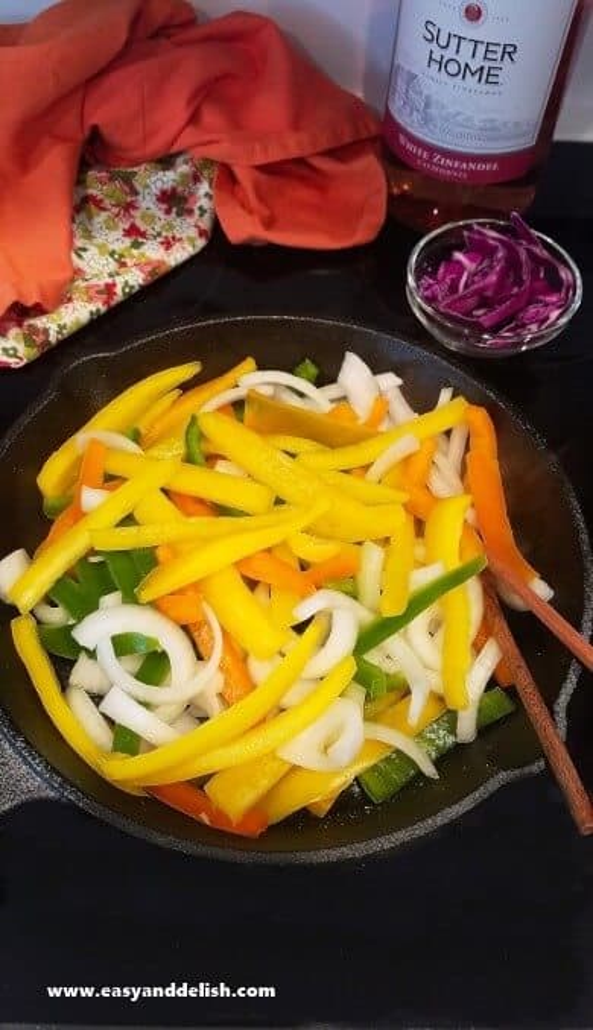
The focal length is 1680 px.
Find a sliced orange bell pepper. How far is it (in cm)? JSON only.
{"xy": [494, 512], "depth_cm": 79.7}
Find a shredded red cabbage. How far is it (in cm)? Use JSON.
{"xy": [501, 283], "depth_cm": 89.5}
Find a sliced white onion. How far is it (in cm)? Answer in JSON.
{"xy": [149, 628], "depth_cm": 74.3}
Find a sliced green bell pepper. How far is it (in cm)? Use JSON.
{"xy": [432, 746], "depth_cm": 75.3}
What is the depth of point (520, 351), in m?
0.901
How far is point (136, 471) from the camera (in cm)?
77.8
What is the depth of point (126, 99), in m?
0.882
